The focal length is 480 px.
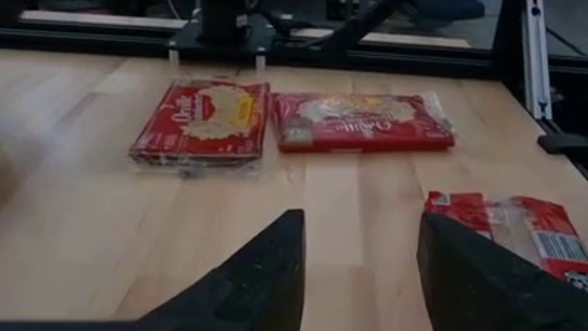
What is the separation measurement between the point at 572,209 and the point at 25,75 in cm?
56.1

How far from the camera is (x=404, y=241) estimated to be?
0.320 meters

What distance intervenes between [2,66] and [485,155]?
1.756 ft

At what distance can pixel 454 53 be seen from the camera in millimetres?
626

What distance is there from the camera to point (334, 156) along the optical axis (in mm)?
413

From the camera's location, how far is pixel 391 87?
1.841 ft

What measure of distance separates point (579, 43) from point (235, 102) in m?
3.414

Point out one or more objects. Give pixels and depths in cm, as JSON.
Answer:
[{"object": "back-up bag", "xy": [522, 237], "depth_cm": 30.1}]

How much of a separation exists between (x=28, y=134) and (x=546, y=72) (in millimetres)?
528

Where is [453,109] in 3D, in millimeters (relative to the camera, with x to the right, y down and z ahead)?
(176, -62, 514)

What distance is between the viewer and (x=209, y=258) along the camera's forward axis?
30.1cm

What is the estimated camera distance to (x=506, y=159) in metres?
0.424

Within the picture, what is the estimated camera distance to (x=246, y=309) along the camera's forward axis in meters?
0.064

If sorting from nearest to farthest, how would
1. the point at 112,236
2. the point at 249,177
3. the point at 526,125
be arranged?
the point at 112,236 → the point at 249,177 → the point at 526,125

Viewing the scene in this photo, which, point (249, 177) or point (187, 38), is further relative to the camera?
point (187, 38)

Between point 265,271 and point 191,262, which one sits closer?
point 265,271

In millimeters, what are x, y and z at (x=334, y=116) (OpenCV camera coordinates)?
(39, -46, 451)

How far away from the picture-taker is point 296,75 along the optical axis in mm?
580
